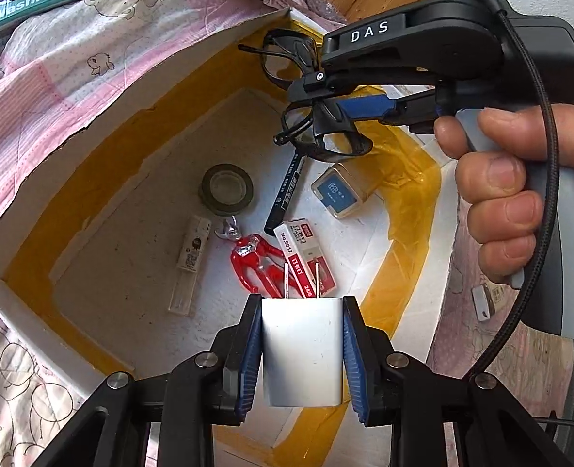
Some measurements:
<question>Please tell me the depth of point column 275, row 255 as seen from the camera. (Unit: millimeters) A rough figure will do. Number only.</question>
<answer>258</answer>
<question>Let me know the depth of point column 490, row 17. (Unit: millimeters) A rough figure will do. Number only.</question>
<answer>72</answer>
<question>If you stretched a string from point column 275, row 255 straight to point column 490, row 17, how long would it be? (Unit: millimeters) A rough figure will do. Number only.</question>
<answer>230</answer>
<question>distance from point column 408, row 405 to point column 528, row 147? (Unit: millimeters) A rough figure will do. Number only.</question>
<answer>103</answer>
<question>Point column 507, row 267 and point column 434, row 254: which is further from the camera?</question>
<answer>point column 434, row 254</answer>
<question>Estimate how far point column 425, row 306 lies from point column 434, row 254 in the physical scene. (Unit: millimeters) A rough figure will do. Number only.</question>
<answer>46</answer>
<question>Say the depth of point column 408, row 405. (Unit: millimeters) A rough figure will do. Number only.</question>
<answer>60</answer>
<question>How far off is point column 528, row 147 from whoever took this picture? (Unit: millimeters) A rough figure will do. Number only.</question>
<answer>85</answer>
